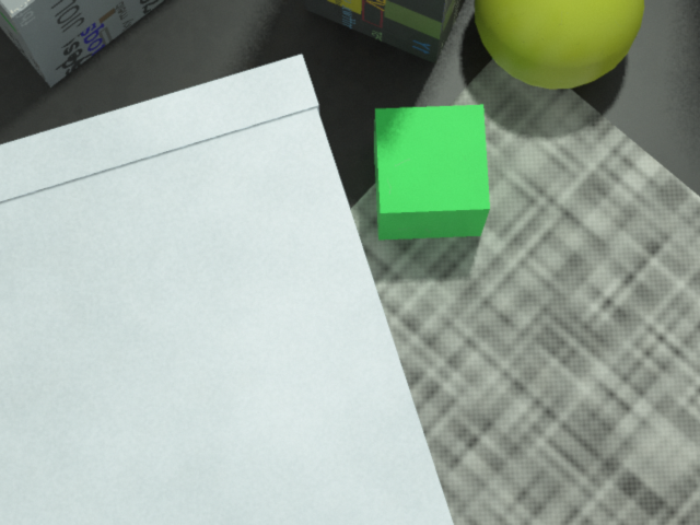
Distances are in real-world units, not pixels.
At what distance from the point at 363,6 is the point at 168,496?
1.155 feet

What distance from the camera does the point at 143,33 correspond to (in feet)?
2.073

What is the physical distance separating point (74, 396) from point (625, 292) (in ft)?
1.168

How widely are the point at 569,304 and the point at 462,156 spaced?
0.253ft

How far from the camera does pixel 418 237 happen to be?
0.610 meters

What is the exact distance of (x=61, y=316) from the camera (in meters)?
0.292

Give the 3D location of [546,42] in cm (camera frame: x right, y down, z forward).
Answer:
(7.4, -8.3, 57.6)

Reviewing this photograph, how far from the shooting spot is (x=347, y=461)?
11.24 inches

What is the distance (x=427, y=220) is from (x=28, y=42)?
16.6cm

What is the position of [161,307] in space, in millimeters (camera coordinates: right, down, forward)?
(-36, 9, 292)

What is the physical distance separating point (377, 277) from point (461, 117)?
0.241ft

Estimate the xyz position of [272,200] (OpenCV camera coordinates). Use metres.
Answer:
(-0.015, -0.012, 0.297)

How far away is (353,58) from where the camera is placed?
62.9 centimetres

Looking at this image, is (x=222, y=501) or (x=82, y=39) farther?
(x=82, y=39)

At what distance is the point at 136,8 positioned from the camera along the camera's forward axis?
62.1 centimetres

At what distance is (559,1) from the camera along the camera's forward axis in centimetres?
57.1

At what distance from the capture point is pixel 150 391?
28.9 cm

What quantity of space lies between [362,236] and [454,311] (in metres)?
0.047

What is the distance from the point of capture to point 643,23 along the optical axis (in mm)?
633
